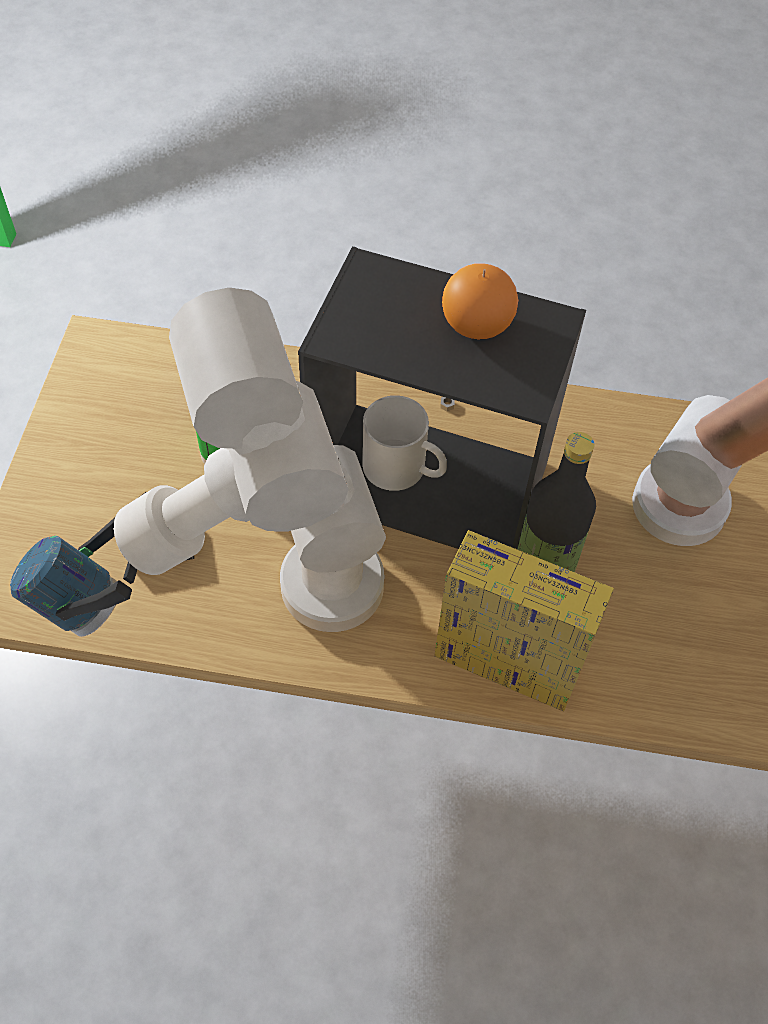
Between the mug at column 397, row 430 and the bottle at column 561, row 508, the more distant from the lens is the mug.
From the viewpoint of this photo, the jar at column 60, row 583 is 4.0 ft away.
From the viewpoint of this photo, the spot at pixel column 219, row 866 is 6.3 ft away.
The offset in depth of the spot at pixel column 150, row 124 relative to the spot at pixel column 470, row 696 is 5.2 ft.
Relative to the camera, the box at column 518, row 619 sits at a depth of 4.0 ft.
The distance from the camera to the spot at pixel column 664, row 753 is 4.4 ft.
Looking at the spot at pixel column 294, row 339 and the spot at pixel column 581, row 509, the camera sits closer to the spot at pixel column 581, row 509.
Along the camera's viewing axis, the spot at pixel column 327, row 403 is 4.7 ft out.
